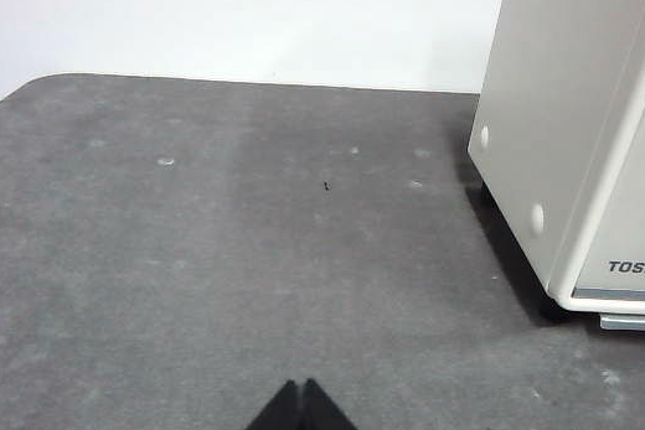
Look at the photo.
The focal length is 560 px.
Horizontally, the cream boxy toaster oven is offset from the gripper to the right.
Counting only the direction the gripper points, the cream boxy toaster oven is ahead of the jaw tips by 17.5 cm.
